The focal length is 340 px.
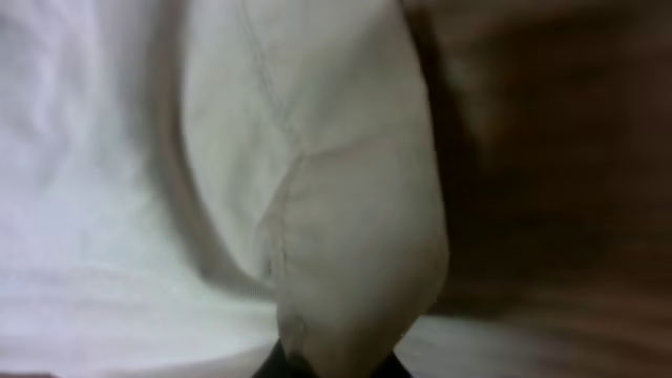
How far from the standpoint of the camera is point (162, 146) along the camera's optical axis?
11.1 centimetres

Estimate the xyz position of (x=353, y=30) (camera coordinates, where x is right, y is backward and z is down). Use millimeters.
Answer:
(5, -75, -35)

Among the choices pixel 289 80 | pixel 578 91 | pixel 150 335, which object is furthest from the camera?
pixel 150 335

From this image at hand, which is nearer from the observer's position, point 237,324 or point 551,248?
point 551,248

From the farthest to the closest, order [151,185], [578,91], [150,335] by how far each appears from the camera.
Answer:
[150,335] > [151,185] > [578,91]

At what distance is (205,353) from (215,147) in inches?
3.48

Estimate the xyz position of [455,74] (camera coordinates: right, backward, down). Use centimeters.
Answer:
(2.5, -6.9, -2.3)

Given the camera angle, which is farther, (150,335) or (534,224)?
(150,335)

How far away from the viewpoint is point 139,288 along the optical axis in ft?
0.451

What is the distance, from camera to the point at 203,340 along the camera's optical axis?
0.136 metres

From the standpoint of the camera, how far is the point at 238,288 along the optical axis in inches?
4.58

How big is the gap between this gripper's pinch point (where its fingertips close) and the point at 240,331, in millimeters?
49

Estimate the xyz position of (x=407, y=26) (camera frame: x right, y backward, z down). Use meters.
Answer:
(0.015, -0.070, -0.033)

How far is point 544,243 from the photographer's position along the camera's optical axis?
75 mm

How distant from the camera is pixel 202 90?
0.100 meters

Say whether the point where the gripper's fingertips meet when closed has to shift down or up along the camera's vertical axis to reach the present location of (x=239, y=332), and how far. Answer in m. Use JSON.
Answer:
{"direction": "down", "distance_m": 0.019}

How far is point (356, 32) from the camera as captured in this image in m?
0.075

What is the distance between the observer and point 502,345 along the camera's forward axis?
0.088 metres

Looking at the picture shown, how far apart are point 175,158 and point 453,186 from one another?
0.086 meters

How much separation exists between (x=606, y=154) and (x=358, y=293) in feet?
0.204

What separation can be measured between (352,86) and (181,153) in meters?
0.063

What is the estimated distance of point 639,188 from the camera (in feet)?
0.214

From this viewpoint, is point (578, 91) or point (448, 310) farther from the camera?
point (448, 310)

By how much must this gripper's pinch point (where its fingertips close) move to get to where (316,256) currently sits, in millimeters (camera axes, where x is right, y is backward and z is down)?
(-4, 2, -16)

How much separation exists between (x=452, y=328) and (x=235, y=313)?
7.4cm

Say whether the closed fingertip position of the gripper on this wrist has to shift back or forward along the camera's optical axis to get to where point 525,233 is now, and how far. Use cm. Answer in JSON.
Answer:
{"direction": "back", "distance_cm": 1.9}

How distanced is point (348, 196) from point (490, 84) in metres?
0.041
